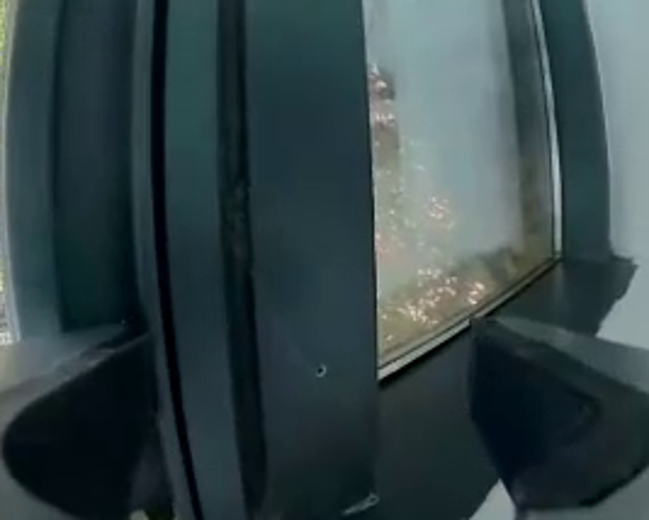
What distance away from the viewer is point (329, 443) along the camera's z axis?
5.27 inches

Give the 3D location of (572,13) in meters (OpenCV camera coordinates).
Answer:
(0.416, -0.373, 0.441)

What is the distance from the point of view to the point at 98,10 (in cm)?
6.9

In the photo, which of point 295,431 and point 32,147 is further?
point 295,431

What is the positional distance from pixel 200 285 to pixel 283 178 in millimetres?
37

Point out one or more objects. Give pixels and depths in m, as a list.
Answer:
- bar (256,132): 0.096 m

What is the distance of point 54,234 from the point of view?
0.256 ft

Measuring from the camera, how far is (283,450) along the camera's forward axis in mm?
126

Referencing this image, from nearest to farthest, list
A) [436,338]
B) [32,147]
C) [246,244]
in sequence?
[32,147], [246,244], [436,338]

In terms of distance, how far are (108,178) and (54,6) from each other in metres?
0.046

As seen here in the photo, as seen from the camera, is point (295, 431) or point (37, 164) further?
point (295, 431)

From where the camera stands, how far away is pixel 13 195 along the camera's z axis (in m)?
0.071

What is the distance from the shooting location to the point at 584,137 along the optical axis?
493 millimetres

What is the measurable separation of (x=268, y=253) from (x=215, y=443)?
0.056 meters

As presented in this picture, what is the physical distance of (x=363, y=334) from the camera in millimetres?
130

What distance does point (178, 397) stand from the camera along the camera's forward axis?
0.094 metres

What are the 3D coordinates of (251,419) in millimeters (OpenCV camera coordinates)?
(-22, 49, 113)

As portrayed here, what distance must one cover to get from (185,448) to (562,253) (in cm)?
62.6
